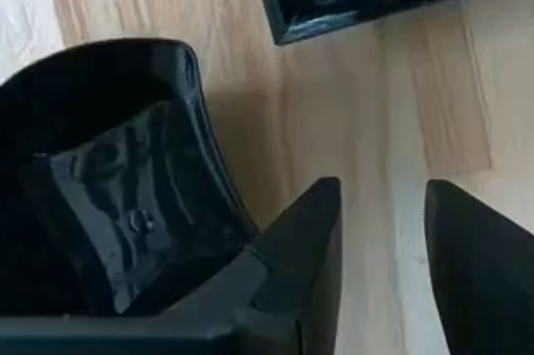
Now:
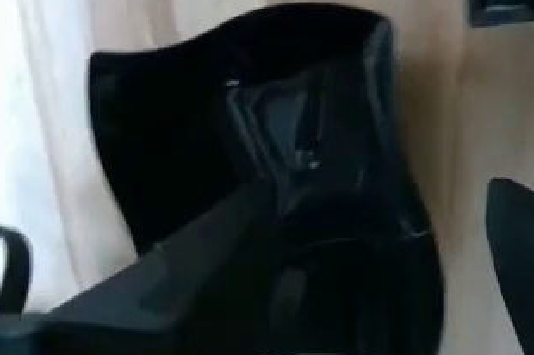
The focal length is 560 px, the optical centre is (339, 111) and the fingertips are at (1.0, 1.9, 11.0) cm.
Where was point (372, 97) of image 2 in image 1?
[199, 136]
